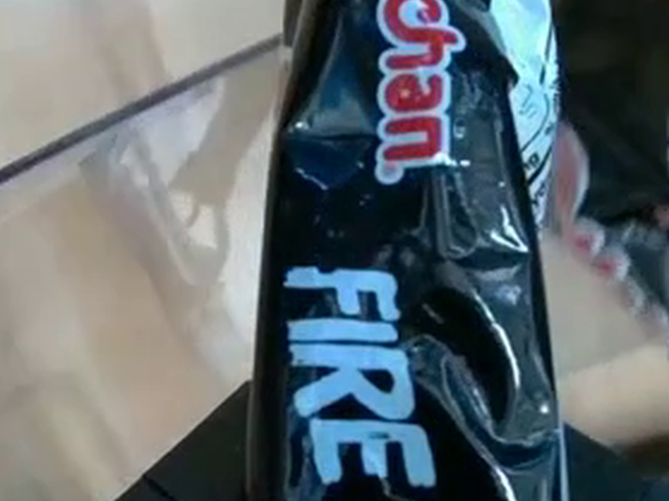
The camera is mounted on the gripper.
Estimate how far from the lens the surface at [406, 77] is.
=> Approx. 6.9 centimeters
Any idea how far the surface at [480, 121] is from the surface at [574, 447]?
=> Approx. 3.6 centimeters
depth from camera for the surface at [231, 240]
=> Approx. 25.3 centimeters
How far does the surface at [411, 231] lie from the point of view of this shot?
=> Approx. 6.4 centimeters
I'm trying to tell which is farther from the camera, the surface at [480, 121] or the surface at [205, 332].
=> The surface at [205, 332]
From the camera, how far is the surface at [286, 236]?
=> Approx. 6.6 centimeters
Guess how far the surface at [574, 447] is from the lens.
=> Approx. 8.1 centimeters
Please compute the straight-line distance between the surface at [286, 236] and the surface at [411, 231].
=> Approx. 1.0 centimeters
